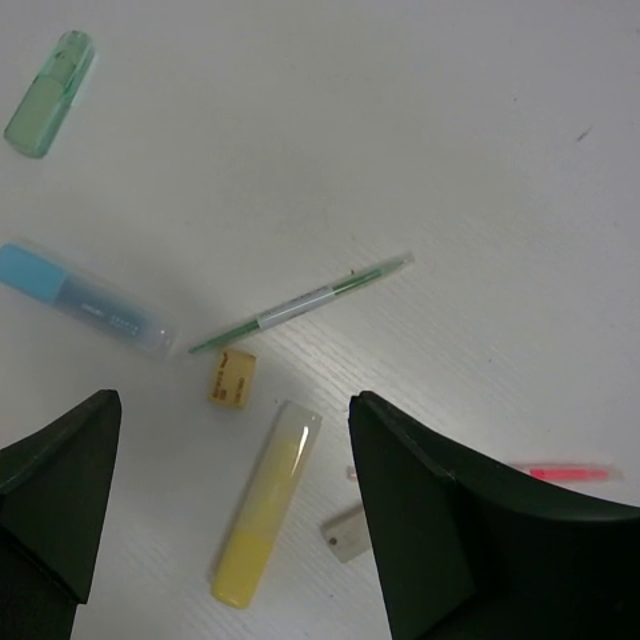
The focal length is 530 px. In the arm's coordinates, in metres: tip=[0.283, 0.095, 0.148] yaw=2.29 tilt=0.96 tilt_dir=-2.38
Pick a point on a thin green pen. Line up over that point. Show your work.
Thin green pen: at (320, 296)
Spot straight below the gripper: (256, 390)
Error right in the image: about 0.040 m
Error up in the image: about 0.054 m
Image right, in the arm's axes = (cos(yaw), sin(yaw)) = (cos(2.29), sin(2.29)) = (-0.659, 0.752)
Image up, in the arm's axes = (-sin(yaw), cos(yaw)) = (-0.752, -0.659)
Move = error right * image right + error up * image up = 0.040 * (-0.659, 0.752) + 0.054 * (-0.752, -0.659) = (-0.067, -0.006) m
Goal = tip + move = (0.283, 0.095) + (-0.067, -0.006) = (0.216, 0.089) m
Distance to move = sqrt((-0.067)^2 + (-0.006)^2) = 0.067 m
Lined up already (within 0.02 m)? 0.067 >= 0.02, so no
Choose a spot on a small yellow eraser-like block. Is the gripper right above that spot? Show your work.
Small yellow eraser-like block: at (235, 370)
Spot straight below the gripper: (256, 390)
Error right in the image: about -0.011 m
Error up in the image: about 0.011 m
Image right, in the arm's axes = (cos(yaw), sin(yaw)) = (cos(2.29), sin(2.29)) = (-0.659, 0.752)
Image up, in the arm's axes = (-sin(yaw), cos(yaw)) = (-0.752, -0.659)
Move = error right * image right + error up * image up = -0.011 * (-0.659, 0.752) + 0.011 * (-0.752, -0.659) = (-0.001, -0.016) m
Goal = tip + move = (0.283, 0.095) + (-0.001, -0.016) = (0.282, 0.079) m
Distance to move = sqrt((-0.001)^2 + (-0.016)^2) = 0.016 m
Lined up (within 0.02 m)? 0.016 < 0.02, so yes
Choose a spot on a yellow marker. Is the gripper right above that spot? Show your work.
Yellow marker: at (250, 543)
Spot straight below the gripper: (256, 390)
Error right in the image: about -0.004 m
Error up in the image: about -0.087 m
Image right, in the arm's axes = (cos(yaw), sin(yaw)) = (cos(2.29), sin(2.29)) = (-0.659, 0.752)
Image up, in the arm's axes = (-sin(yaw), cos(yaw)) = (-0.752, -0.659)
Move = error right * image right + error up * image up = -0.004 * (-0.659, 0.752) + (-0.087) * (-0.752, -0.659) = (0.068, 0.054) m
Goal = tip + move = (0.283, 0.095) + (0.068, 0.054) = (0.351, 0.149) m
Distance to move = sqrt(0.068^2 + 0.054^2) = 0.087 m
Lined up (within 0.02 m)? 0.087 >= 0.02, so no
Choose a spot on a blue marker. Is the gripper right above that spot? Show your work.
Blue marker: at (18, 267)
Spot straight below the gripper: (256, 390)
Error right in the image: about -0.140 m
Error up in the image: about 0.074 m
Image right, in the arm's axes = (cos(yaw), sin(yaw)) = (cos(2.29), sin(2.29)) = (-0.659, 0.752)
Image up, in the arm's axes = (-sin(yaw), cos(yaw)) = (-0.752, -0.659)
Move = error right * image right + error up * image up = -0.140 * (-0.659, 0.752) + 0.074 * (-0.752, -0.659) = (0.037, -0.154) m
Goal = tip + move = (0.283, 0.095) + (0.037, -0.154) = (0.320, -0.059) m
Distance to move = sqrt(0.037^2 + (-0.154)^2) = 0.158 m
Lined up (within 0.02 m)? 0.158 >= 0.02, so no
